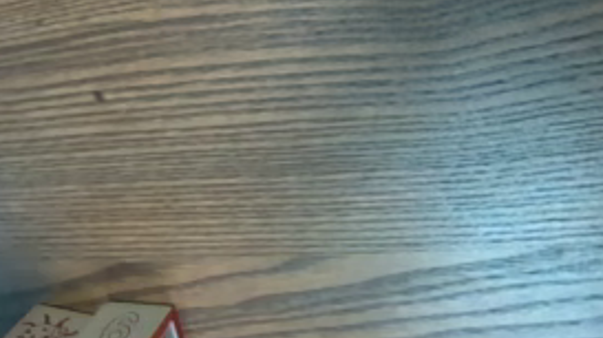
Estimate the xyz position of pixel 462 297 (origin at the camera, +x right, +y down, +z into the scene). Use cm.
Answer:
(5.3, 4.2, 24.1)

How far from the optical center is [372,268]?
24.7 cm

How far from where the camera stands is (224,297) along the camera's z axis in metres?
0.275

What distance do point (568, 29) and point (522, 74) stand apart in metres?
0.018

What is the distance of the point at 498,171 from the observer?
0.213 meters

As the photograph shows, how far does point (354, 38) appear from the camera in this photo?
20.6 centimetres

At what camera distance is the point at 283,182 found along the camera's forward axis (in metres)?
0.240

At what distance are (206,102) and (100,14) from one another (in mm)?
44

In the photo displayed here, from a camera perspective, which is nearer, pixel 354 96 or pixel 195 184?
pixel 354 96

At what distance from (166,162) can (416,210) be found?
0.087 m

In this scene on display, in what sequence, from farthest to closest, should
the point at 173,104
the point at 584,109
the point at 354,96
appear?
the point at 173,104 > the point at 354,96 > the point at 584,109

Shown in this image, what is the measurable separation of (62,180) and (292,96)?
0.334 ft

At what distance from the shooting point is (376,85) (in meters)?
0.212

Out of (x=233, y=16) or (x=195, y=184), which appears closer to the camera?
(x=233, y=16)

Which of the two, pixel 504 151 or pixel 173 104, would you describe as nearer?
pixel 504 151

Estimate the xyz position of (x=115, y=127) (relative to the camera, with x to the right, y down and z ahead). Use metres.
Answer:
(-0.064, -0.015, 0.251)

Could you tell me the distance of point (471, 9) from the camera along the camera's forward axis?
191mm

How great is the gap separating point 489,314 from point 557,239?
3.8cm

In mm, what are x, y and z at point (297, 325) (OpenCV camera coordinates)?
(-1, 56, 271)

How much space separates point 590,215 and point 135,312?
6.75 inches

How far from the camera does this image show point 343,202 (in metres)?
0.236

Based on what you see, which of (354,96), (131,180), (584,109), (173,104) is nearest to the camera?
(584,109)

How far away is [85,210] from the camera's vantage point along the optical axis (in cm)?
27.6
